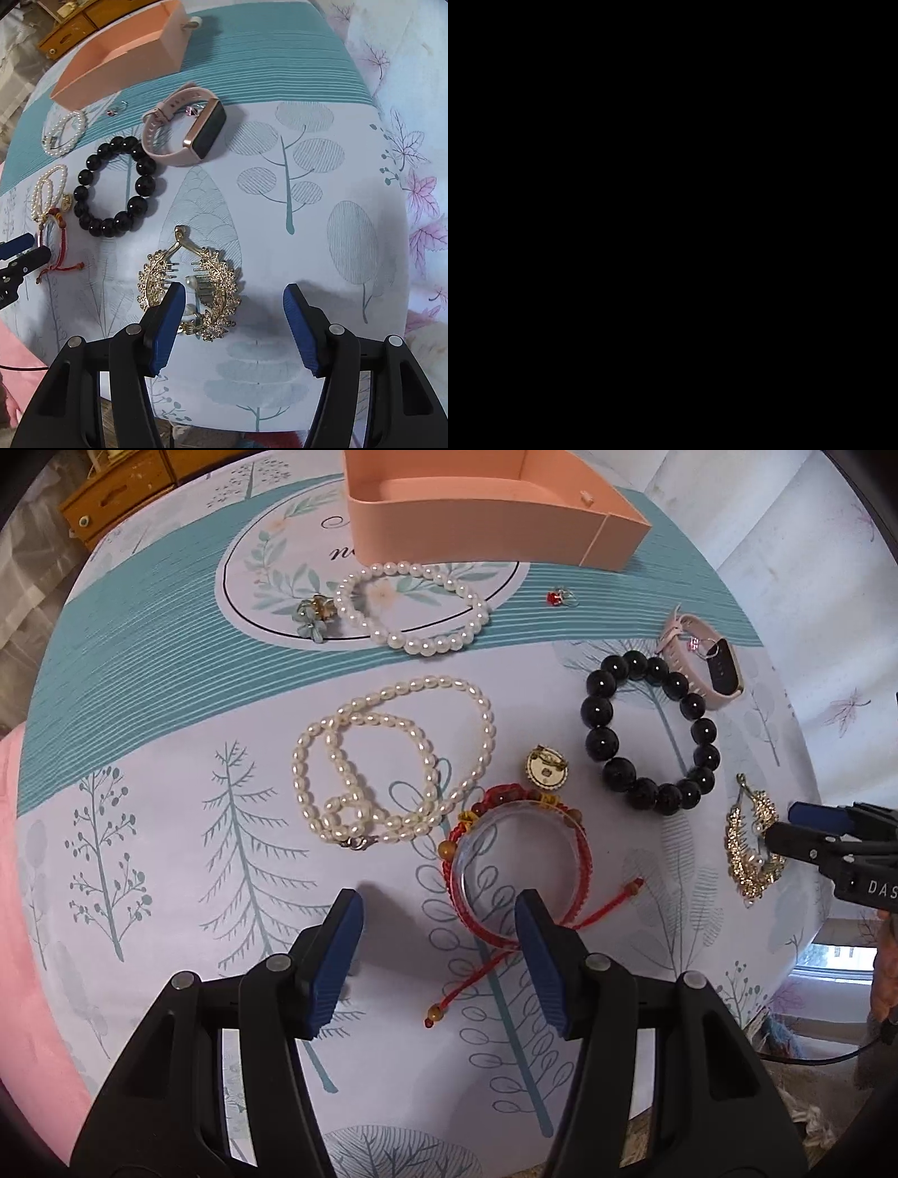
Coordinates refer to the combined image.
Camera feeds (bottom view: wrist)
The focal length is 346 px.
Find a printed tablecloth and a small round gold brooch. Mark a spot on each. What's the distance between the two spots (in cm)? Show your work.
Printed tablecloth: at (168, 897), depth ≈ 11.8 cm
Small round gold brooch: at (545, 770), depth ≈ 13.9 cm
Offset across the image ≈ 17.9 cm
Depth offset = 13.9 − 11.8 = 2.1 cm
Distance = √(offset across the image² + depth offset²) = √(17.9² + 2.1²) = 18.0 cm
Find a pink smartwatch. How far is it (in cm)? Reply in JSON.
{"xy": [713, 666], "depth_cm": 16.4}
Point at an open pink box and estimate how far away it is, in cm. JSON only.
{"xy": [481, 527], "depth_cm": 13.9}
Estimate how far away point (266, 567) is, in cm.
15.5
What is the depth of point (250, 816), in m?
0.129
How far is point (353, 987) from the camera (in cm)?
12.0
